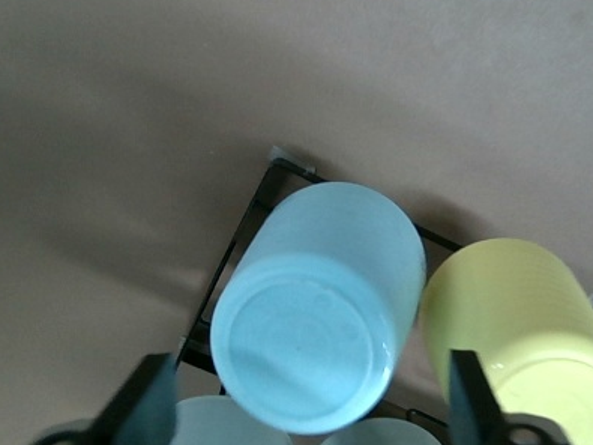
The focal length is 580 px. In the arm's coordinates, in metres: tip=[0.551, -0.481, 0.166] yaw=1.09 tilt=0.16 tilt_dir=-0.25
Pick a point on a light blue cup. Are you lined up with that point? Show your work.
Light blue cup: pixel (313, 314)
Spot straight below the gripper: (314, 342)
Gap right in the image ≈ 0.000 m
Gap up in the image ≈ 0.009 m
Image right, in the arm's axes = (cos(yaw), sin(yaw)) = (cos(1.09), sin(1.09)) = (0.462, 0.887)
Image up, in the arm's axes = (-sin(yaw), cos(yaw)) = (-0.887, 0.462)
Move = gap right × image right + gap up × image up = 0.000 × (0.462, 0.887) + 0.009 × (-0.887, 0.462) = (-0.008, 0.004) m
Target = tip + move = (0.551, -0.481) + (-0.008, 0.004) = (0.543, -0.477) m
Distance to move = √((-0.008)² + 0.004²) = 0.009 m
Lined up (within 0.02 m)? 0.009 < 0.02, so yes
